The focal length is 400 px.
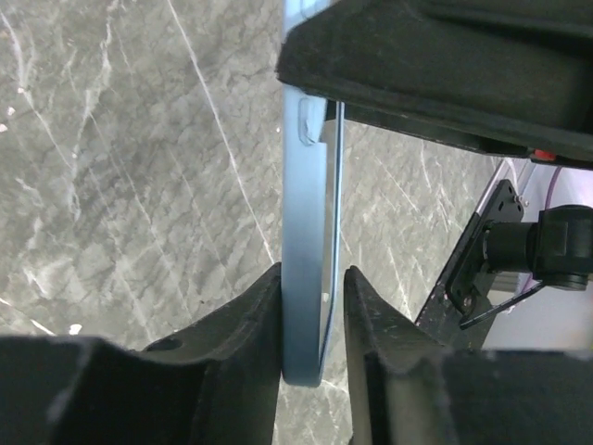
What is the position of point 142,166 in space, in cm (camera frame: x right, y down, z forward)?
(-10.2, -3.7, 27.5)

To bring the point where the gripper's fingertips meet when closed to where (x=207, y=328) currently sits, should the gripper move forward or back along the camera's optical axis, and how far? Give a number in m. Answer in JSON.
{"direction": "back", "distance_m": 0.062}

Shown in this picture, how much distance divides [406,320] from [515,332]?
0.554 meters

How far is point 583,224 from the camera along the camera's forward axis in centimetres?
38.1

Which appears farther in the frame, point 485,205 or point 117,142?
point 485,205

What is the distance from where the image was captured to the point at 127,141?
271 mm

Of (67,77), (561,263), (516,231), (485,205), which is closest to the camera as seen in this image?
(67,77)

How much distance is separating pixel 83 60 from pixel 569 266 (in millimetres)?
450

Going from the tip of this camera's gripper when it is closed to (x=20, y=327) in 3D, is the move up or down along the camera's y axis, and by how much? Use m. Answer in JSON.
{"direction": "down", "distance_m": 0.041}

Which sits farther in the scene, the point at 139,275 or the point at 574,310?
the point at 574,310

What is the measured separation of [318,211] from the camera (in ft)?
0.348

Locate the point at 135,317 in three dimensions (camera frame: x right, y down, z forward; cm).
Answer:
(-10.5, 6.2, 27.1)

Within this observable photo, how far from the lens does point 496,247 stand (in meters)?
0.465

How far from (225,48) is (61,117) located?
12.6cm

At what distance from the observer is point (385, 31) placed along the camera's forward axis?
91 millimetres

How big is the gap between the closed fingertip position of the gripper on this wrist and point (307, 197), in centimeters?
5.0

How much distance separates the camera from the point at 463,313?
46.5 centimetres

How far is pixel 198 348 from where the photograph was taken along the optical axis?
0.074 metres

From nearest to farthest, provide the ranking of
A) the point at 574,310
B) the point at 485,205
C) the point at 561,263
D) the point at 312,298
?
1. the point at 312,298
2. the point at 561,263
3. the point at 485,205
4. the point at 574,310

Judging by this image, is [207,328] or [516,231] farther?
[516,231]

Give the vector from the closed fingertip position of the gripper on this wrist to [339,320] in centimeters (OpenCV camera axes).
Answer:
(3.3, 7.2, 21.7)

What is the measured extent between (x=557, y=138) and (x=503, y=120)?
0.012m

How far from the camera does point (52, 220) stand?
24.7cm

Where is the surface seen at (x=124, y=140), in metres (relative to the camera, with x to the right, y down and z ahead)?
(-0.111, -0.053, 0.270)

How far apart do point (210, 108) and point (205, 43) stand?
0.048 meters

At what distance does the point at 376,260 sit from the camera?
39.4cm

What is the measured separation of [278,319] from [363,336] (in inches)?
1.55
